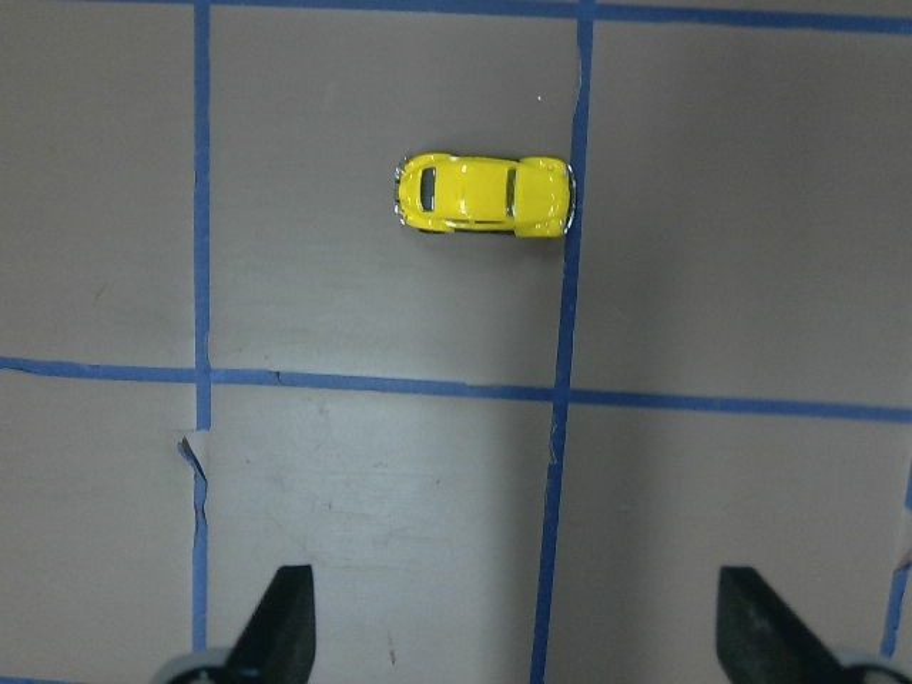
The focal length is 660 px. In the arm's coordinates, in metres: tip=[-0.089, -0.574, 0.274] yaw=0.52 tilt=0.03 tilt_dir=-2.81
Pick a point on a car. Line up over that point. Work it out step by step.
Car: pixel (448, 193)
Where the gripper would land: (490, 388)
Error right in the picture ≈ -0.025 m
Error up in the picture ≈ 0.125 m
Picture right, in the arm's axes = (cos(yaw), sin(yaw)) = (cos(0.52), sin(0.52)) = (0.868, 0.497)
Picture up, in the arm's axes = (-sin(yaw), cos(yaw)) = (-0.497, 0.868)
Move = error right * picture right + error up * picture up = -0.025 * (0.868, 0.497) + 0.125 * (-0.497, 0.868) = (-0.084, 0.096) m
Target = tip + move = (-0.089, -0.574) + (-0.084, 0.096) = (-0.173, -0.478) m
Length of the move = sqrt((-0.084)^2 + 0.096^2) = 0.128 m
Already lined up (within 0.02 m)? 0.128 >= 0.02, so no
